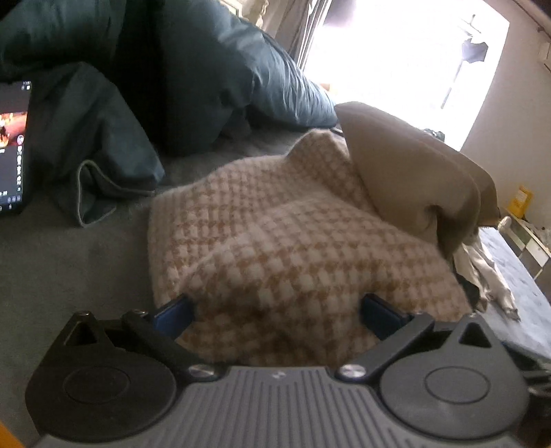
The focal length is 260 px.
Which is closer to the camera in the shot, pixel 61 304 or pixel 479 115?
pixel 61 304

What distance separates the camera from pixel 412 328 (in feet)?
0.248

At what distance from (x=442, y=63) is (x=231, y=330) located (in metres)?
2.711

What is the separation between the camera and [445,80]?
1700mm

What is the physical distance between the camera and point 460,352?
57 mm

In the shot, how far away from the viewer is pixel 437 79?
1.722 m

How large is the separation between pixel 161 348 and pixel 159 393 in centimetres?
1.9

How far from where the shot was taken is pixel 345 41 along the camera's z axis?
1.712 meters

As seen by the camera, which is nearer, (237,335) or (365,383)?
(365,383)

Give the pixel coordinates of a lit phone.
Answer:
[12,145]

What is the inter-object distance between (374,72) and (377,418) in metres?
2.480

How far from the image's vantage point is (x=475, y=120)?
1.520 metres

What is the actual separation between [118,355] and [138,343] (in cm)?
1.4

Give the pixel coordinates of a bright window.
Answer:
[395, 62]

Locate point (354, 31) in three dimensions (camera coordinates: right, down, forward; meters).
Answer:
(0.678, -1.769, 1.643)

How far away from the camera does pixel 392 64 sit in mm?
1758

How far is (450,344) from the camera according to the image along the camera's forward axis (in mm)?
60

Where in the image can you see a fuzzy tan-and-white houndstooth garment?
[275, 234]

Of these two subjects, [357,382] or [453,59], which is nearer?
[357,382]

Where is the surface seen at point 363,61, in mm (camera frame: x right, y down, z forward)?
(765, -1528, 1797)

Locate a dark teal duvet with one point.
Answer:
[155, 69]
